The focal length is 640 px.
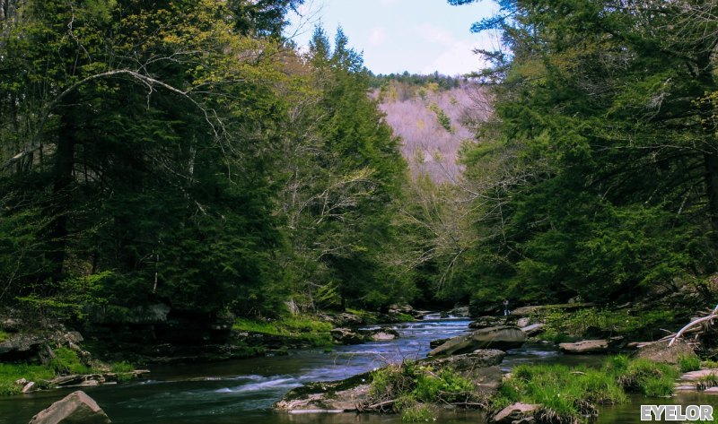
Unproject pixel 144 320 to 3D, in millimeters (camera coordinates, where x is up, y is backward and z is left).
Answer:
(-2984, -17484, 5907)

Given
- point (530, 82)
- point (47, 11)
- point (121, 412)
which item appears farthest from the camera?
point (530, 82)

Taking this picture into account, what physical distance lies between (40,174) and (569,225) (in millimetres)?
13998

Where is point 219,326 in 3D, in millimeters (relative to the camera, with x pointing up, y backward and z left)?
(-3484, -19297, 4233)

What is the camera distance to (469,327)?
26.5 m

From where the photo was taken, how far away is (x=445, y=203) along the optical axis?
3988cm

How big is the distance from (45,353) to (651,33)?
16064 millimetres

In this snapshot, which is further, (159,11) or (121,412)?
(159,11)

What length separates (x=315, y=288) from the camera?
106ft

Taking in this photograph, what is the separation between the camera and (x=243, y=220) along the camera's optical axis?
60.2ft

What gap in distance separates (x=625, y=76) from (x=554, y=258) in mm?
5393

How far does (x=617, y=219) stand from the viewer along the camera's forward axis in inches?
587

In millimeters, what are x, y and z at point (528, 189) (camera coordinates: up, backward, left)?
(847, -24016, -6386)

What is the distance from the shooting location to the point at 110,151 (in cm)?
1789

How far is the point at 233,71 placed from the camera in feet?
57.2

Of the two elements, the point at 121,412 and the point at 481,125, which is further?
the point at 481,125

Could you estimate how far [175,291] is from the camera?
18141 mm

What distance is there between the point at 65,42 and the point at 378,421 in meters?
11.8

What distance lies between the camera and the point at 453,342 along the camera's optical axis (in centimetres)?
1514

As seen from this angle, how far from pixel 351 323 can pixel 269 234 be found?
13.4m

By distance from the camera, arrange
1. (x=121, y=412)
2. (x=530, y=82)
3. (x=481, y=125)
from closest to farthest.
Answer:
(x=121, y=412) → (x=530, y=82) → (x=481, y=125)

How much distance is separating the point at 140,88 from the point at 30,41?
10.0 ft
